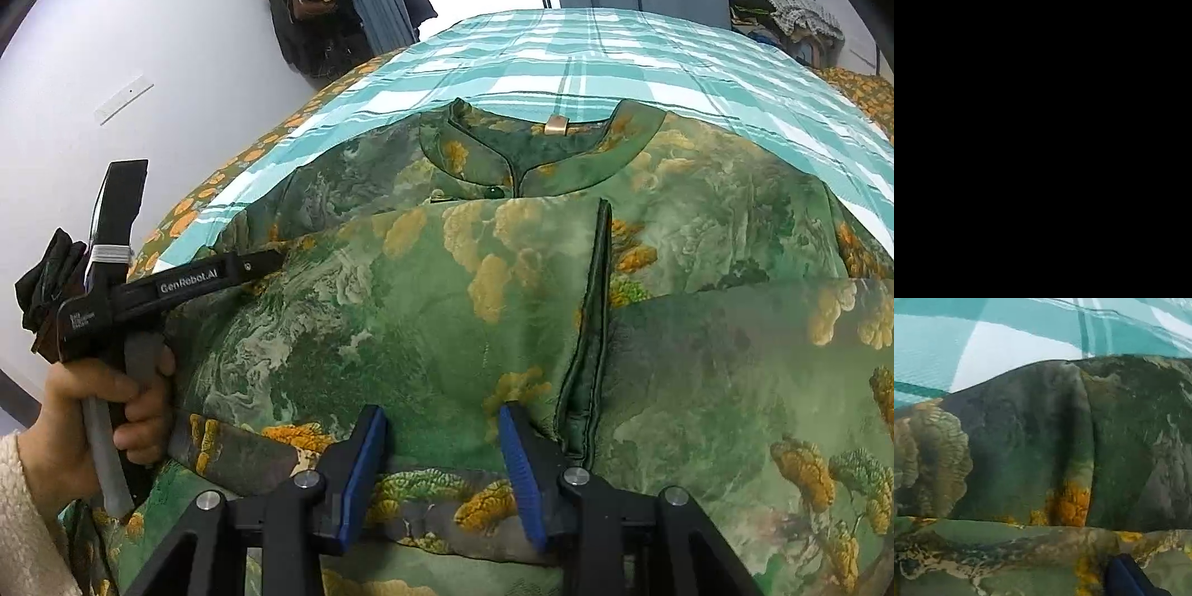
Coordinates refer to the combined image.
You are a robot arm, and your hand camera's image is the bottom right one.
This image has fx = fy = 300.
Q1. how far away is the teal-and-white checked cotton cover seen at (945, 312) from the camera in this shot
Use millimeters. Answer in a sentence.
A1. That's 192 mm.

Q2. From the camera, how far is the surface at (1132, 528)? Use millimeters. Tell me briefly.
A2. Somewhere near 104 mm.

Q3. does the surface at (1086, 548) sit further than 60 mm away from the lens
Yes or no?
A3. yes

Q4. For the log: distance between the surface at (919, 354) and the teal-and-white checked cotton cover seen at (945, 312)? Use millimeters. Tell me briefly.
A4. Roughly 59 mm.

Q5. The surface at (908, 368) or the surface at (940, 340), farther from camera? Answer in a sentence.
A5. The surface at (940, 340) sits farther back.

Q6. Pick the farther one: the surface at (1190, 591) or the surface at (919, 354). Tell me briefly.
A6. Farther: the surface at (919, 354)

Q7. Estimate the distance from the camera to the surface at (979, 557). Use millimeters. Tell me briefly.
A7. About 83 mm from the camera.

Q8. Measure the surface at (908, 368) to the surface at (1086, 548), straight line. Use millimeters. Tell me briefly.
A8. About 122 mm, straight-line.

